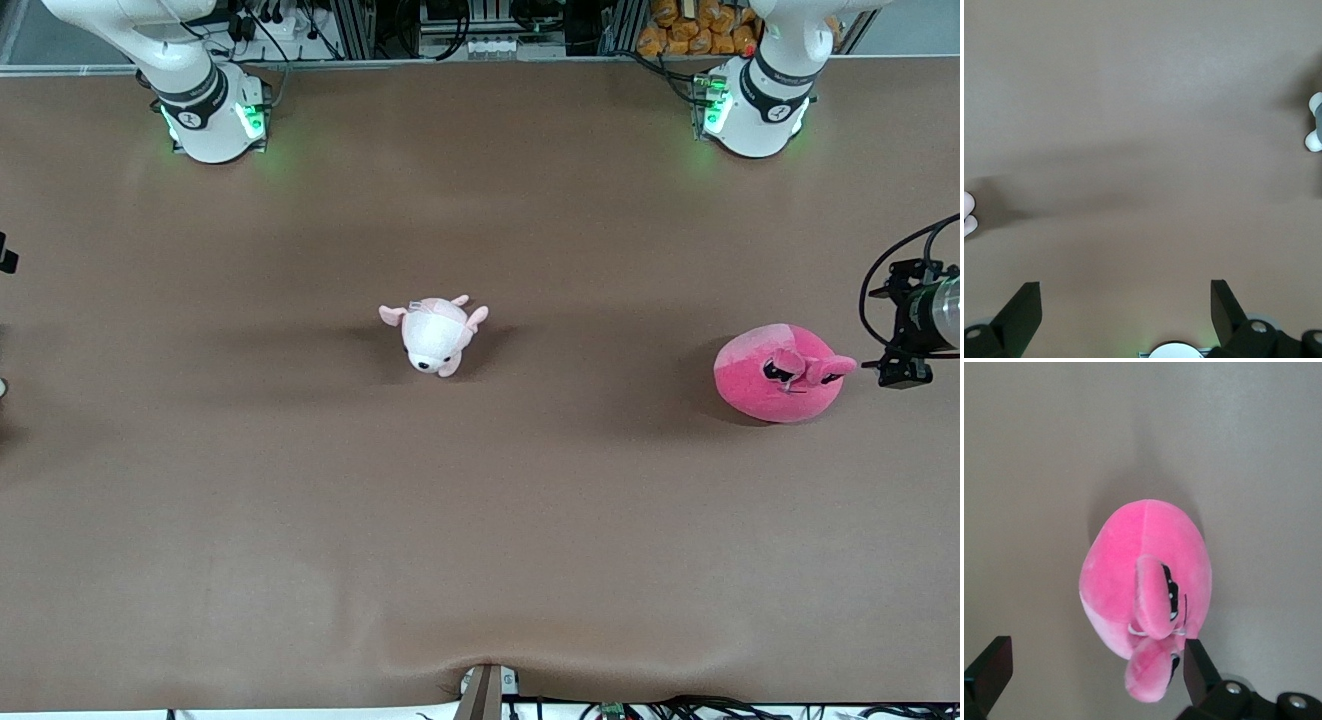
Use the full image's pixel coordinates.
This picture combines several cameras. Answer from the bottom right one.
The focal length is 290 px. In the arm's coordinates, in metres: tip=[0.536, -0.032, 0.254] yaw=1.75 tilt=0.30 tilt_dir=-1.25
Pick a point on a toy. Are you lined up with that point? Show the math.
Toy: pixel (1147, 587)
Where the gripper would land: (1133, 609)
Offset right in the picture ~ 0.017 m
Offset up in the picture ~ 0.027 m
Picture right, in the arm's axes = (cos(yaw), sin(yaw)) = (cos(1.75), sin(1.75)) = (-0.178, 0.984)
Picture up, in the arm's axes = (-sin(yaw), cos(yaw)) = (-0.984, -0.178)
Move = offset right * picture right + offset up * picture up = 0.017 * (-0.178, 0.984) + 0.027 * (-0.984, -0.178) = (-0.030, 0.012) m
Goal = tip + move = (0.536, -0.032) + (-0.030, 0.012) = (0.506, -0.020) m
Length of the move = sqrt((-0.030)**2 + 0.012**2) = 0.032 m
Lined up (within 0.02 m)? 0.032 >= 0.02, so no
